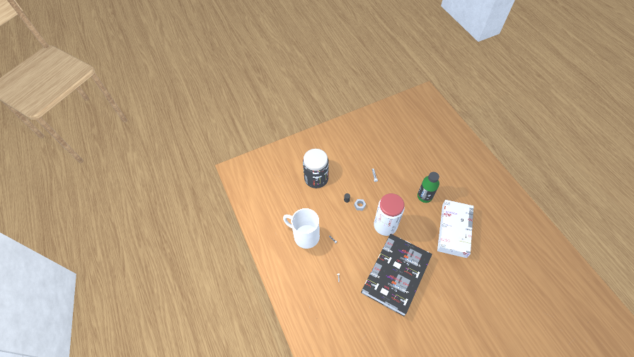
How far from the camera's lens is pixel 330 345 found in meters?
1.040

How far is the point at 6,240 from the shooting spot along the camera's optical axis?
161.9 centimetres

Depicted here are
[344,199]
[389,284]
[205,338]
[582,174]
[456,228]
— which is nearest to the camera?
[389,284]

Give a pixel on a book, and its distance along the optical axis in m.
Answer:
(397, 274), 1.105 m

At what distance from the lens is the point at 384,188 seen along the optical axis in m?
1.282

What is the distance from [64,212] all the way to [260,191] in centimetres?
163.3

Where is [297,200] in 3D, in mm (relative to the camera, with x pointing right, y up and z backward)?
(-64, -70, -1267)

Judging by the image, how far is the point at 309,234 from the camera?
1089 mm

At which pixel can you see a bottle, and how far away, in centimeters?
(429, 188), 117.6 centimeters

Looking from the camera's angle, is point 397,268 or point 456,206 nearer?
point 397,268

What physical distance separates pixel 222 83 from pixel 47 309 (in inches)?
67.33

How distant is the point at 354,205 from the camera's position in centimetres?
124.1

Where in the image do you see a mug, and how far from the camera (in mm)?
(304, 224), 1214 mm

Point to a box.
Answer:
(456,229)

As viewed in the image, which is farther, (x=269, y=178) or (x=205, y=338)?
(x=205, y=338)

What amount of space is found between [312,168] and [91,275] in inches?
62.54

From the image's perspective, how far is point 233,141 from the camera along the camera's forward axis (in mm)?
2513

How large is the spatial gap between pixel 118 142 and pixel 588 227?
286.9cm

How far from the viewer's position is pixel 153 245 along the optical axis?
7.079ft

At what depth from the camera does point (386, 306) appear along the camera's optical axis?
108.8cm

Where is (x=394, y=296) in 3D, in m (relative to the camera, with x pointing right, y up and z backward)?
(0.214, -0.326, -1.073)
